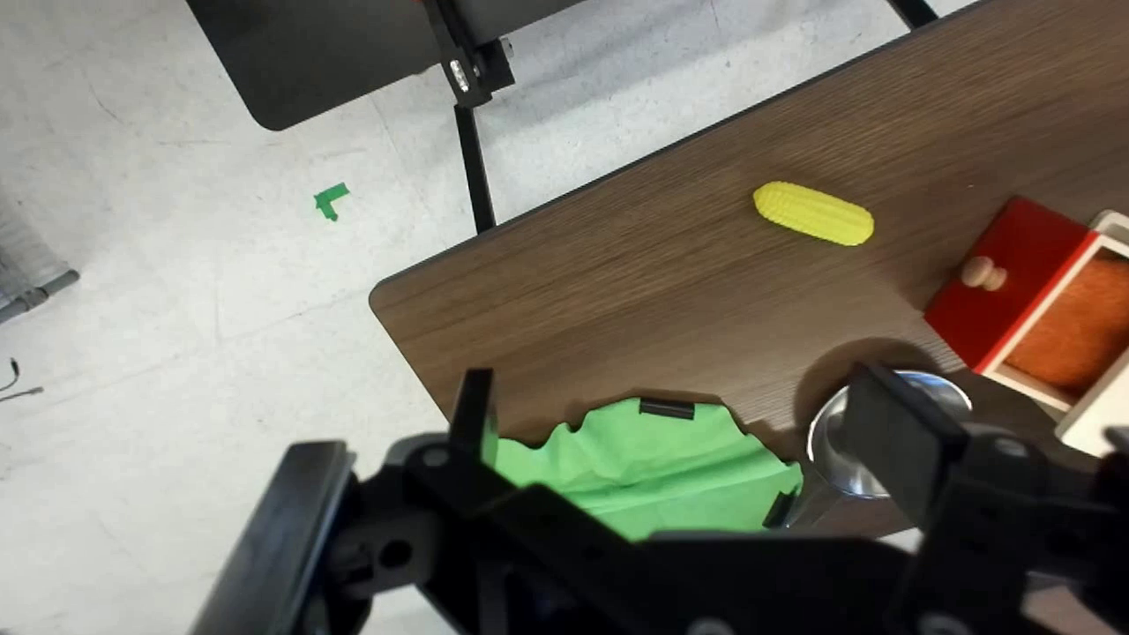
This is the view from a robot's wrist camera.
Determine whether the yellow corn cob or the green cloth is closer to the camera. yellow corn cob
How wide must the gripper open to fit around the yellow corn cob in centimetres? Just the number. 3.0
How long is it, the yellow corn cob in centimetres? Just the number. 9.0
